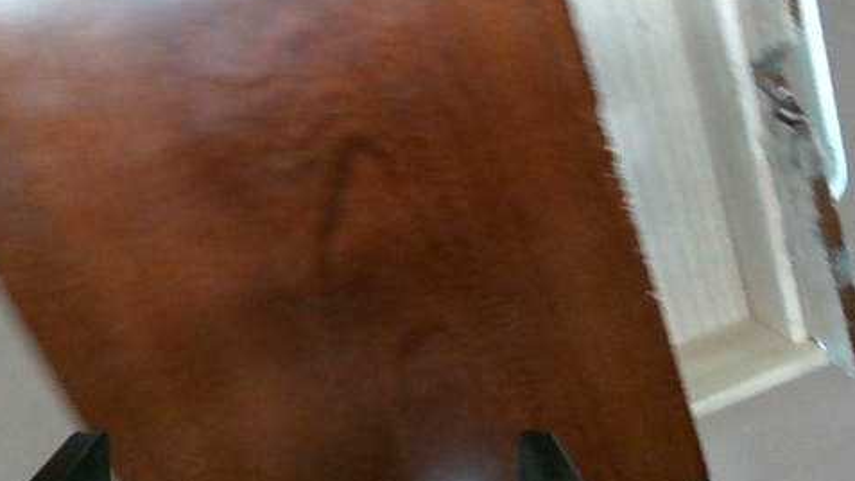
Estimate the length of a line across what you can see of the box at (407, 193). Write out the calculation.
Physical size ≈ 35.1 cm
Endpoints: (38, 344), (797, 36)
Apparent size = sqrt((797 - 38)^2 + (344 - 36)^2) = 819 px
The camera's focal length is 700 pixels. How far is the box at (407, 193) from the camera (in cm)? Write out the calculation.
Distance = focal length * physical size / apparent size = 700 * 35.1 / 819 = 30.0 cm
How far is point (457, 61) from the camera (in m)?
0.272
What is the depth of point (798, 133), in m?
0.315
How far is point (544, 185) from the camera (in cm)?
28.9
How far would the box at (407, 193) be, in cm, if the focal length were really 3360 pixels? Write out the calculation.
Distance = focal length * physical size / apparent size = 3360 * 35.1 / 819 = 144.0 cm
